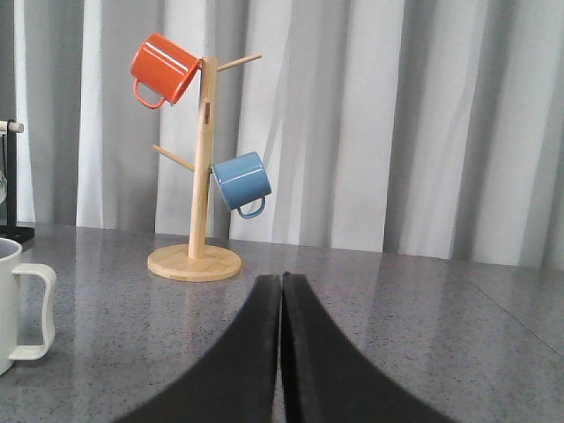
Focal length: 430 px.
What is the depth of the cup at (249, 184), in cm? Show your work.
Real span ≈ 6.6 cm
Endpoints: (222, 194), (267, 179)
Span in the image = √((267 − 222)² + (194 − 179)²) = 47 px
Distance from the camera = focal length × real span ÷ span in the image = 430 × 6.6 ÷ 47 = 60.4 cm
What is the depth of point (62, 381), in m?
0.338
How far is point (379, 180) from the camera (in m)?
0.761
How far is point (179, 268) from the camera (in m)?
0.584
